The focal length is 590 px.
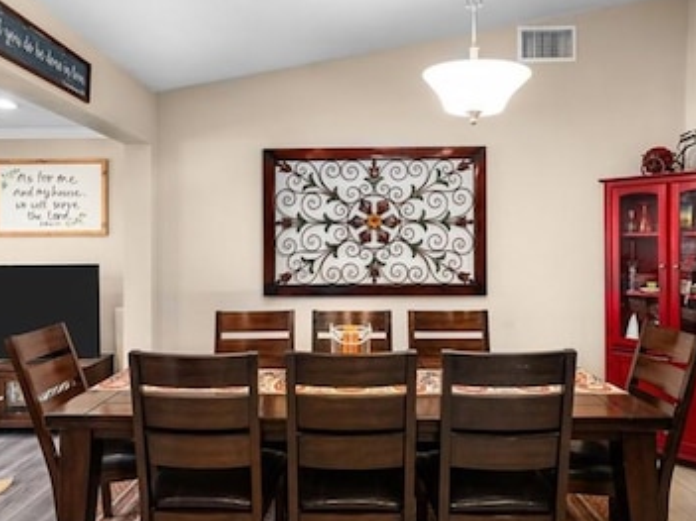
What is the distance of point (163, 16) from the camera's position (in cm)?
305

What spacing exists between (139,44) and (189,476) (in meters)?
2.38

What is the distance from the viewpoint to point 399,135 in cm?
415

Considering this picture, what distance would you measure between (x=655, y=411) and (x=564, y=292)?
196cm

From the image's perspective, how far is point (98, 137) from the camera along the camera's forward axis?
4893 mm

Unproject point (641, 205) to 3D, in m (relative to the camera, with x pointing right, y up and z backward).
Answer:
(1.91, 0.36, -3.75)

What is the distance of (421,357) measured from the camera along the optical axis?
332cm

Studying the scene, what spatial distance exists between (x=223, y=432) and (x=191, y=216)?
2.47m

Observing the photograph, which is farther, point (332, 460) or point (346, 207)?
point (346, 207)

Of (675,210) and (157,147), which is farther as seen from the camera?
(157,147)

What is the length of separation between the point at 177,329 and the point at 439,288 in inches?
75.3

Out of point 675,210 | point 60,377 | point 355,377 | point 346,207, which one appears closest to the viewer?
point 355,377

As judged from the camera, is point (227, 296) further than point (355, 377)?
Yes

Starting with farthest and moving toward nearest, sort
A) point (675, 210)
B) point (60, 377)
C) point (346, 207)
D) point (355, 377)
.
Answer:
point (346, 207)
point (675, 210)
point (60, 377)
point (355, 377)

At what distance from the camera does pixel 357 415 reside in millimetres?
2036

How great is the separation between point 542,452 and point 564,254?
2.33 metres

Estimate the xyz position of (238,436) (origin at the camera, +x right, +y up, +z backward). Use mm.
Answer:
(-378, -615, -2084)

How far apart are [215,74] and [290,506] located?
3015mm

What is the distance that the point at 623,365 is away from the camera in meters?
3.81

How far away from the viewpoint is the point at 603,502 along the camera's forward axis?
10.3ft

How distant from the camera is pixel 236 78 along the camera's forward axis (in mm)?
4218

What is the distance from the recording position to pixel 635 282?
3837 mm

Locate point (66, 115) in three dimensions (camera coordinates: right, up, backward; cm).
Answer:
(-155, 80, -329)
